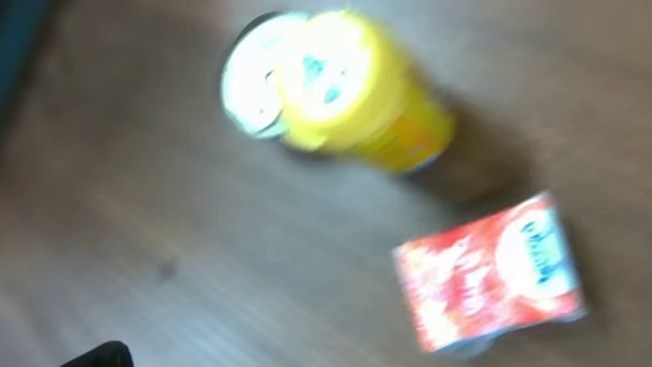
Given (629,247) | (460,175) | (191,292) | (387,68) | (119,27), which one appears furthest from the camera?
(119,27)

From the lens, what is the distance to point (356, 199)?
0.302m

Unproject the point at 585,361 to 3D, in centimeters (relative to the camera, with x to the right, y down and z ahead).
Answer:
(11.8, 8.1, 23.1)

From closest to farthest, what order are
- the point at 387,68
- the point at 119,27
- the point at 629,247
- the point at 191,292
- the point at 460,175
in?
the point at 387,68, the point at 629,247, the point at 460,175, the point at 191,292, the point at 119,27

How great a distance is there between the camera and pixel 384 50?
0.682ft

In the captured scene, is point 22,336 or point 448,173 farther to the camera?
point 22,336

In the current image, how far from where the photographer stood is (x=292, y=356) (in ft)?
1.010

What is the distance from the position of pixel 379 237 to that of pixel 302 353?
0.079 meters

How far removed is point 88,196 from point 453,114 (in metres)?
0.278

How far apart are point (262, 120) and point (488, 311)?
158 millimetres

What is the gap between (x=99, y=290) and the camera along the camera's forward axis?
39.2 cm

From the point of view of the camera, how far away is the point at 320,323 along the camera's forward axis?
302mm

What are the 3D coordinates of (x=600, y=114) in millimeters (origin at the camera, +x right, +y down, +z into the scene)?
(132, -33, 242)

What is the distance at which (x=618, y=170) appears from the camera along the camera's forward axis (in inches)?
9.25

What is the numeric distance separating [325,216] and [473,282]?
10.7 centimetres

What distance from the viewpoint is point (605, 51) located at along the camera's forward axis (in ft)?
0.803

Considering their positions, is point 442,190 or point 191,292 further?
point 191,292

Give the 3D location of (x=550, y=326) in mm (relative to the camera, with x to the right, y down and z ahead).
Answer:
(106, 67, 241)

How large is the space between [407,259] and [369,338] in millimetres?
63

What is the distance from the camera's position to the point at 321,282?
0.305m

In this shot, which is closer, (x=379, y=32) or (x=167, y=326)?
(x=379, y=32)

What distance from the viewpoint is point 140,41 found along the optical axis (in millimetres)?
409

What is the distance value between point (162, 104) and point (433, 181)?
0.210m
